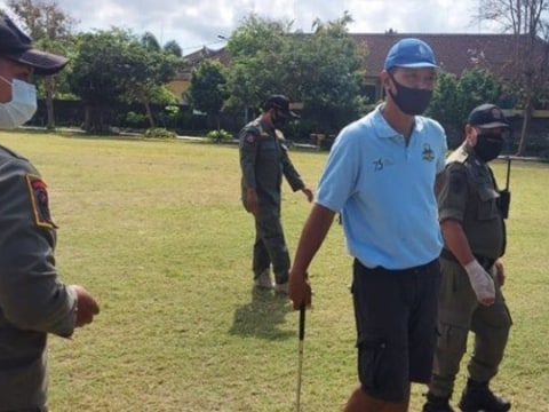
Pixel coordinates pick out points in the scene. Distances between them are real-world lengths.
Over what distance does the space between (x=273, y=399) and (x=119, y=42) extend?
4587 centimetres

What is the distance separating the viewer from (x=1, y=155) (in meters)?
2.06

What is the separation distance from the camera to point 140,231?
1077cm

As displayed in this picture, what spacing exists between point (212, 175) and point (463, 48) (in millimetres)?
40569

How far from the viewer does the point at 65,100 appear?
5520 cm

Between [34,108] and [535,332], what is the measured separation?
5.18 metres

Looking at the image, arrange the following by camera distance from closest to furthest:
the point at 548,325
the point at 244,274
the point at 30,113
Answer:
1. the point at 30,113
2. the point at 548,325
3. the point at 244,274

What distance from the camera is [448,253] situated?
14.7 feet

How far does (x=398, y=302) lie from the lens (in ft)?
11.3

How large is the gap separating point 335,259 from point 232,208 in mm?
4675

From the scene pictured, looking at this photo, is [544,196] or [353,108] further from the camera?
[353,108]

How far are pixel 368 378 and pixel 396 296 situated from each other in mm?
423

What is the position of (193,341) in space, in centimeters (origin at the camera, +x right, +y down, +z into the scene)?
(-67, 112, 579)

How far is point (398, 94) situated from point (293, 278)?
1.10m

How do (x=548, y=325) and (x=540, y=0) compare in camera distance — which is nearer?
(x=548, y=325)

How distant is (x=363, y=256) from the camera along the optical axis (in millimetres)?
3509

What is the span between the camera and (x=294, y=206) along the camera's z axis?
45.5ft

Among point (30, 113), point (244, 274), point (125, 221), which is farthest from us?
point (125, 221)

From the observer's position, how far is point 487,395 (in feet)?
14.8

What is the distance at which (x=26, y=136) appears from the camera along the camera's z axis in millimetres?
38686

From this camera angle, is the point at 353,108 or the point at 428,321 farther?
the point at 353,108

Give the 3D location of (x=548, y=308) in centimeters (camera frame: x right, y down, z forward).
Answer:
(281, 105, 706)

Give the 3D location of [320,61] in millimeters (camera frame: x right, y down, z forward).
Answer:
(2847, -8885, 42627)
